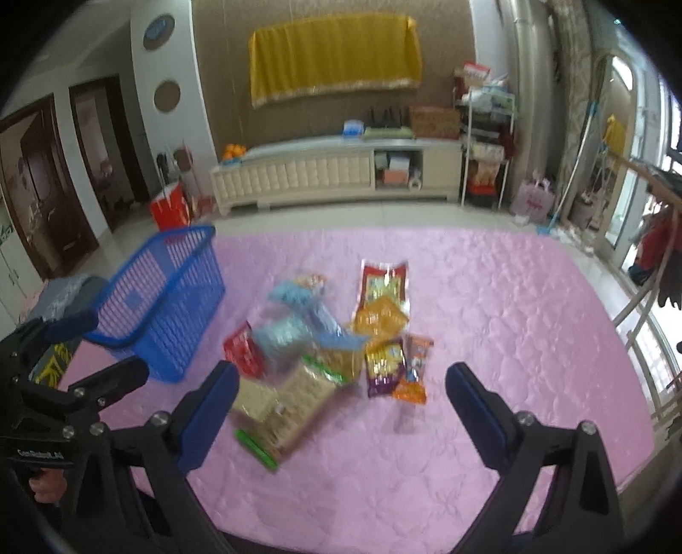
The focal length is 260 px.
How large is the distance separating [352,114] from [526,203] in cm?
135.5

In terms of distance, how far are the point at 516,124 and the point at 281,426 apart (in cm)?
194.9

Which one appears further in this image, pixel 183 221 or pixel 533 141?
pixel 183 221

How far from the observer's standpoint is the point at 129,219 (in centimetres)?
236.3

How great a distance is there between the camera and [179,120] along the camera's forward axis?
1.507 meters

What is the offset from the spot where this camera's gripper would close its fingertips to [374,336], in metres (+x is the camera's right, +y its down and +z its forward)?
(0.042, 0.027, 0.215)

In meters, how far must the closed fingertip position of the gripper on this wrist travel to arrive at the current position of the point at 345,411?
0.183

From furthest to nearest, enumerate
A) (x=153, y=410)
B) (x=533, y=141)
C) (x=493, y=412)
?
(x=533, y=141)
(x=153, y=410)
(x=493, y=412)

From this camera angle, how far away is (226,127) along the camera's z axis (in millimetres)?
1649

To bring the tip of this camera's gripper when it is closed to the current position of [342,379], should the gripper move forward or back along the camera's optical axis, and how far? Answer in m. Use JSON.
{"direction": "forward", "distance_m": 0.162}

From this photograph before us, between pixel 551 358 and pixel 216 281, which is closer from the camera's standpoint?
pixel 551 358

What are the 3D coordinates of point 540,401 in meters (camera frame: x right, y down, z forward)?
(0.259, 0.146, 0.243)

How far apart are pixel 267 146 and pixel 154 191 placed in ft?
7.734

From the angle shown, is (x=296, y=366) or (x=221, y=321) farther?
(x=221, y=321)

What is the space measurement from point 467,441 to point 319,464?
0.165 m

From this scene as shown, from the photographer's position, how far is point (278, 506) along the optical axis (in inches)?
7.73

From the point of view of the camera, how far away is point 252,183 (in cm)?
162.2

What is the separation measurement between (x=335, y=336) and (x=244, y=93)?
2.038 metres

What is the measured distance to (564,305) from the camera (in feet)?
1.135

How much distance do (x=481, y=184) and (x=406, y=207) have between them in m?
0.563

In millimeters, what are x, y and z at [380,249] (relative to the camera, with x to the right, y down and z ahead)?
(76, -80, 511)

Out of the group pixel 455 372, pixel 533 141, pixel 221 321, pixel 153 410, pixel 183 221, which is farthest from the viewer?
pixel 183 221

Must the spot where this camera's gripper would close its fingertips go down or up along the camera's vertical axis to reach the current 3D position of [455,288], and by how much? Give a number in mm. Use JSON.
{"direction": "up", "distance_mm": 38}

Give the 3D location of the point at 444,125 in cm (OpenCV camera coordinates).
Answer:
(65.5, -104.4, 133.1)

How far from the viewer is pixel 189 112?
4.855 feet

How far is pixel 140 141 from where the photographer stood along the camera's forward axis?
7.369ft

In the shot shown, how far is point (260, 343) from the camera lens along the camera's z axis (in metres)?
0.329
